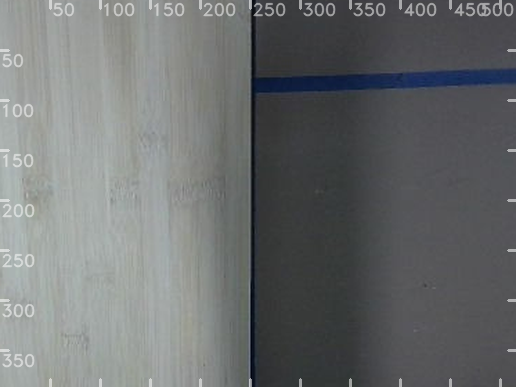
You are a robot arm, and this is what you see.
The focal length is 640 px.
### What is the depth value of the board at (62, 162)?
It's roughly 0.408 m from the lens.

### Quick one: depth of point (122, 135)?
I'd estimate 0.408 m.

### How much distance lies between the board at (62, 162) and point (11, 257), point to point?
It's about 0.076 m.

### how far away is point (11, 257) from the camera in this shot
0.421 m from the camera.

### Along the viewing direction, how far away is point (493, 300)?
Looks like 0.477 m.

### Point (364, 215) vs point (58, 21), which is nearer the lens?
Pretty sure it's point (58, 21).

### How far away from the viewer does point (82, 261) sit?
Somewhere near 0.426 m.

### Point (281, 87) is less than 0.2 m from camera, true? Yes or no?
No

